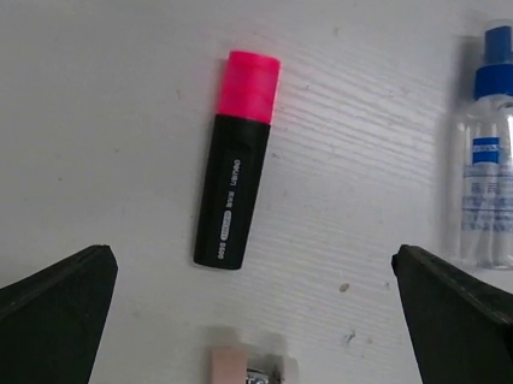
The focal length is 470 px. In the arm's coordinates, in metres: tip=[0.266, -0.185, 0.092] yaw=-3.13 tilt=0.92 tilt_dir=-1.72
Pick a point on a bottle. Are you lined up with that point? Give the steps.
Bottle: pixel (495, 123)
Spot straight below the gripper: (229, 239)
Offset right in the image ~ 0.136 m
Offset up in the image ~ 0.056 m
Image right, in the arm's axes = (cos(yaw), sin(yaw)) = (cos(-3.13), sin(-3.13)) = (-1.000, -0.012)
Image up, in the arm's axes = (-sin(yaw), cos(yaw)) = (0.012, -1.000)
Move = offset right * image right + offset up * image up = 0.136 * (-1.000, -0.012) + 0.056 * (0.012, -1.000) = (-0.135, -0.058) m
New position = tip + move = (0.266, -0.185) + (-0.135, -0.058) = (0.131, -0.243) m
Distance to move = sqrt((-0.135)**2 + (-0.058)**2) = 0.147 m
Lined up (within 0.02 m)? 0.147 >= 0.02, so no
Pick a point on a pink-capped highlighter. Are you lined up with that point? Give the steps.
Pink-capped highlighter: pixel (249, 87)
Spot straight below the gripper: (229, 239)
Offset right in the image ~ 0.010 m
Offset up in the image ~ 0.072 m
Image right, in the arm's axes = (cos(yaw), sin(yaw)) = (cos(-3.13), sin(-3.13)) = (-1.000, -0.012)
Image up, in the arm's axes = (-sin(yaw), cos(yaw)) = (0.012, -1.000)
Move = offset right * image right + offset up * image up = 0.010 * (-1.000, -0.012) + 0.072 * (0.012, -1.000) = (-0.009, -0.072) m
New position = tip + move = (0.266, -0.185) + (-0.009, -0.072) = (0.257, -0.257) m
Distance to move = sqrt((-0.009)**2 + (-0.072)**2) = 0.073 m
Lined up (within 0.02 m)? 0.073 >= 0.02, so no
